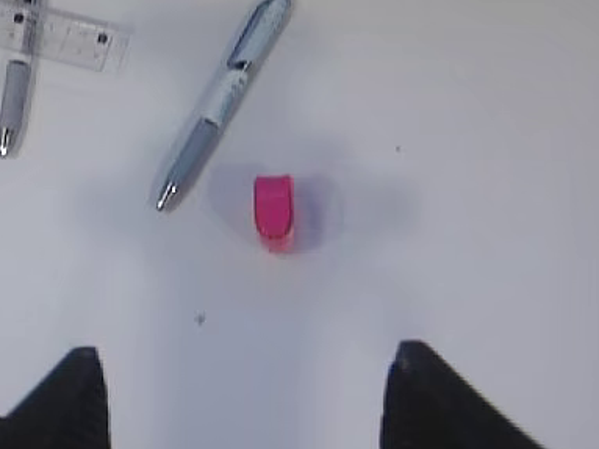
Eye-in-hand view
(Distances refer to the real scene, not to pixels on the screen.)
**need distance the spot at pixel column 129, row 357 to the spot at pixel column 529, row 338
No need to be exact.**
20 cm

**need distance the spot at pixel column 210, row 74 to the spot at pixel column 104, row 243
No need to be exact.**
11 cm

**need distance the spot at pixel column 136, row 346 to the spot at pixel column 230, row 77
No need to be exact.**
15 cm

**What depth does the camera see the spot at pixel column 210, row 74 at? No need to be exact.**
42 cm

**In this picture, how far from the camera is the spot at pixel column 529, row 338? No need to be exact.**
39 cm

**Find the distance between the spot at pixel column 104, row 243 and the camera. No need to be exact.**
41 cm

